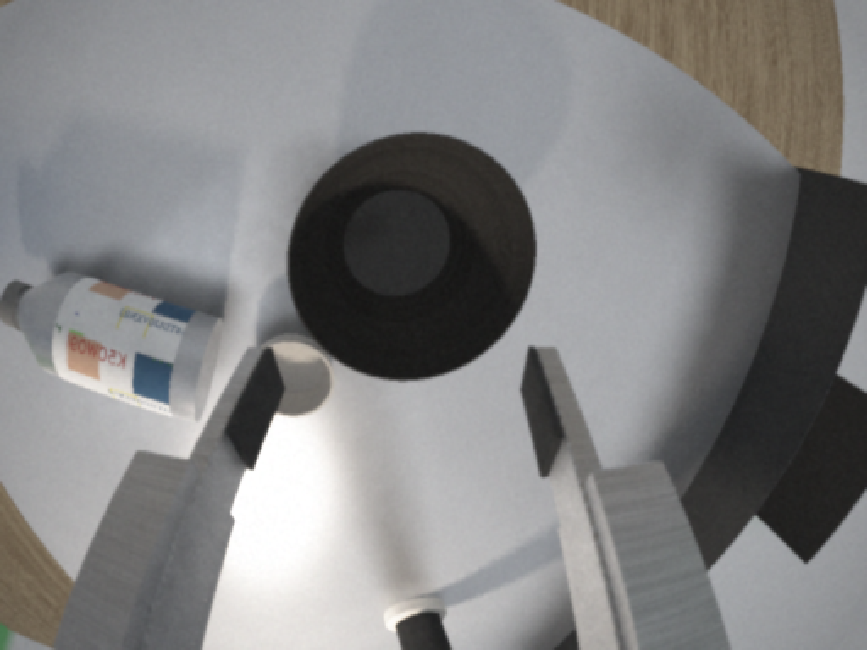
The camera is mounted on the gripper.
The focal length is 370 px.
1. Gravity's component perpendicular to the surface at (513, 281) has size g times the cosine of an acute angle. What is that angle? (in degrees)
73 deg.
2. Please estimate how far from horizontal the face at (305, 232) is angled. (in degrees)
69 deg.
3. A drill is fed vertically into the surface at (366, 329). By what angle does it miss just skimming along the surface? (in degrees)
30 deg.
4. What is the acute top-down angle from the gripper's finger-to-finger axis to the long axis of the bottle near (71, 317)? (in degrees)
24 deg.
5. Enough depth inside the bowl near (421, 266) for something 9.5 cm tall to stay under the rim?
No.
